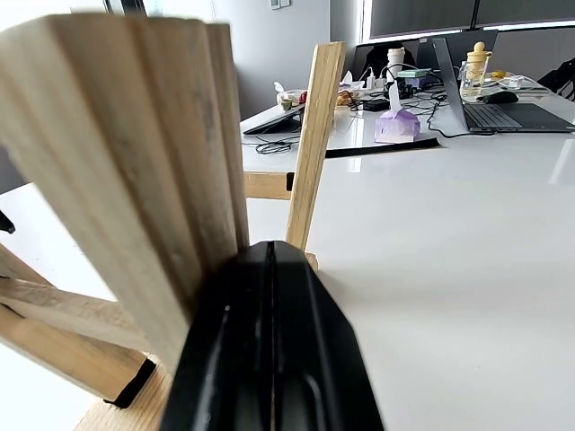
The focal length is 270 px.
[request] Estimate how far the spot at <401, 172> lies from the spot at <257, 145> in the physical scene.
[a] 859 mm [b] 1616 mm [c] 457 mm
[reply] [c]
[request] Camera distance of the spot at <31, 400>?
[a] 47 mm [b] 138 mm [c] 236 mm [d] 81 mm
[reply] [c]
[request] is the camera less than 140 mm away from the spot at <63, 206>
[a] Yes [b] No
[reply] [a]
